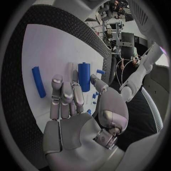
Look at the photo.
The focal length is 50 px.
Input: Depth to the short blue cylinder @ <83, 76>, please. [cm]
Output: Looks like 11.9 cm.
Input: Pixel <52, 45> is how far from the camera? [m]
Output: Pixel <52, 45> sits about 0.077 m away.
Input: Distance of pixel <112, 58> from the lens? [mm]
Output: About 1039 mm.
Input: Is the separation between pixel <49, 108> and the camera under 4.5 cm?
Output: no
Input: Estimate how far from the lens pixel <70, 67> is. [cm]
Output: I'd say 12.7 cm.
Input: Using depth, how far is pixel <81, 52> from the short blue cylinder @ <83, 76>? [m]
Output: They're about 0.075 m apart.
